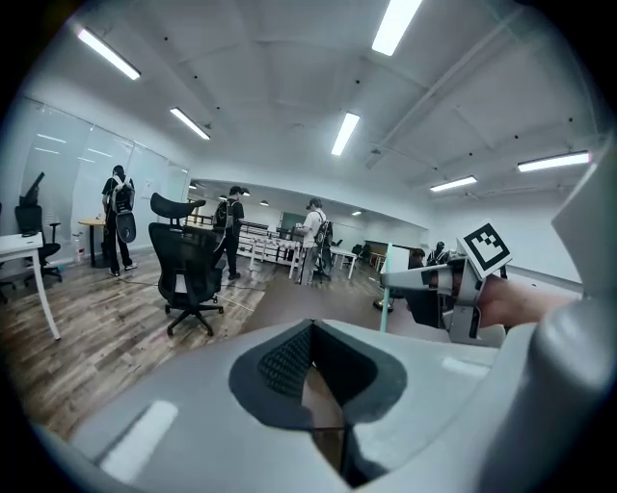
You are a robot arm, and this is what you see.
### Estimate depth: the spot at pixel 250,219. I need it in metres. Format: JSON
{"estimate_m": 5.08}

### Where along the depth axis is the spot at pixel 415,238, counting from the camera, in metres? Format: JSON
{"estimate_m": 4.65}

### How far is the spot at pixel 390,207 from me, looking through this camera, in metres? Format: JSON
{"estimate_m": 4.00}

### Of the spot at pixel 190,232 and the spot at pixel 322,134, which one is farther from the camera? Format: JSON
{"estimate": "spot at pixel 322,134"}

